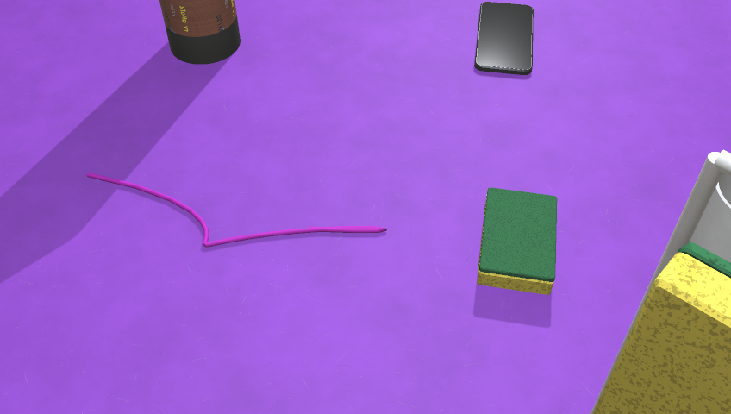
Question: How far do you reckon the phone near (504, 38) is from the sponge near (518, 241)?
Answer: The distance is about 350 mm.

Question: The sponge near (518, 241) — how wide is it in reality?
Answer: Maybe 67 mm.

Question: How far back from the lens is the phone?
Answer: That's 962 mm.

